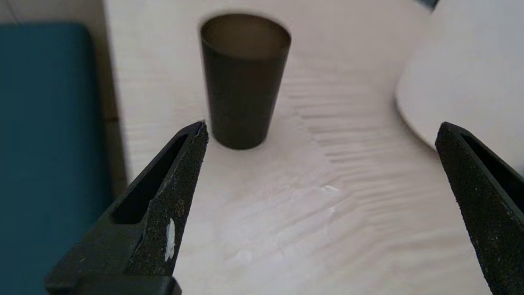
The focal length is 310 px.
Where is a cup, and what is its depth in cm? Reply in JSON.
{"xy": [245, 79], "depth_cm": 25.0}
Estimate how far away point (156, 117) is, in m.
0.325
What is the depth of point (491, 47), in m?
0.271
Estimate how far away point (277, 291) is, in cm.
22.6
